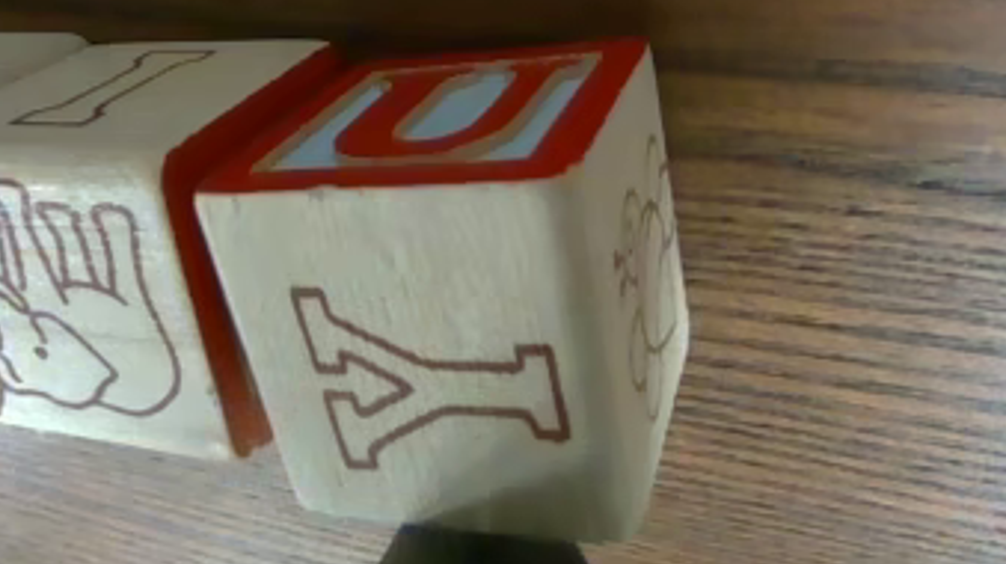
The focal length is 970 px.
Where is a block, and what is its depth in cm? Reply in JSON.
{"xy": [440, 221], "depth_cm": 6.5}
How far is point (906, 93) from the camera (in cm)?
8.1
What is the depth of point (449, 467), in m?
0.073
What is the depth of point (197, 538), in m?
0.140
